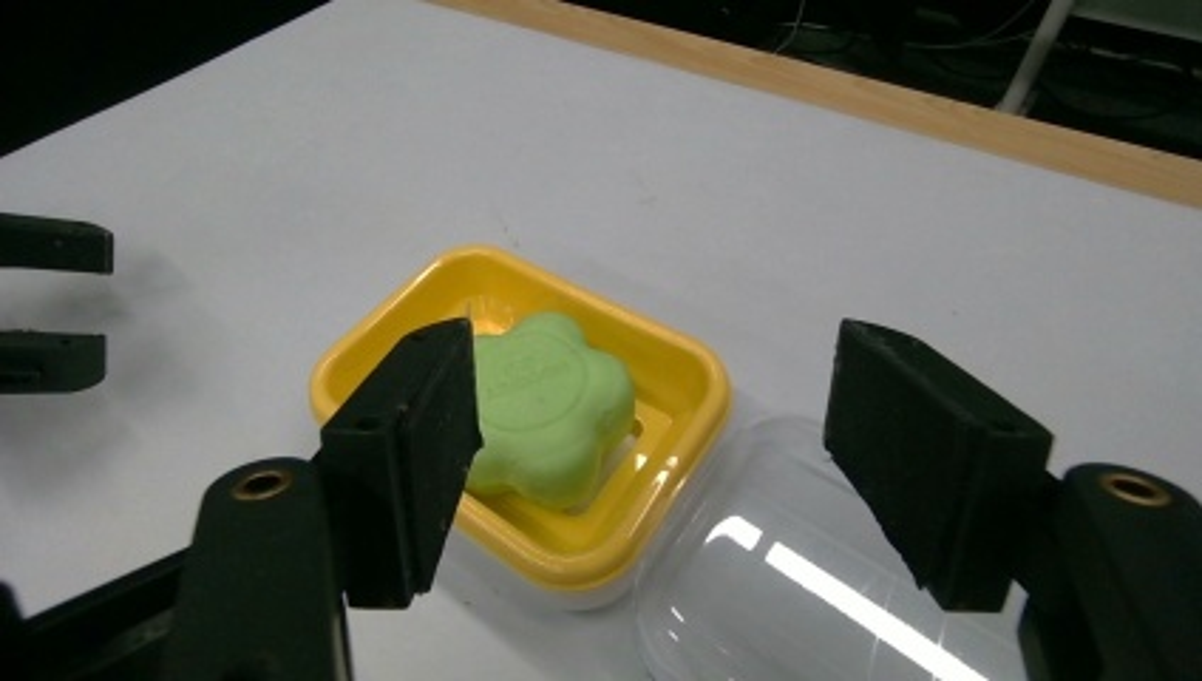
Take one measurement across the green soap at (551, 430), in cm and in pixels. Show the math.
Actual size ≈ 6.4 cm
Opposite edges: (548, 506), (557, 313)
Size in the image = √((557 - 548)² + (506 - 313)²) = 193 px
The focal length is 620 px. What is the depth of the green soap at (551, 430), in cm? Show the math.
Distance = focal length × actual size / size in the image = 620 × 6.4 / 193 = 20.6 cm
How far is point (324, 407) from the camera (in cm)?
20.2
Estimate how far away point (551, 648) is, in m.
0.18
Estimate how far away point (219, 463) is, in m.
0.23
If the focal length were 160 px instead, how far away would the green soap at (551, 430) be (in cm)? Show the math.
Distance = focal length × actual size / size in the image = 160 × 6.4 / 193 = 5.3 cm
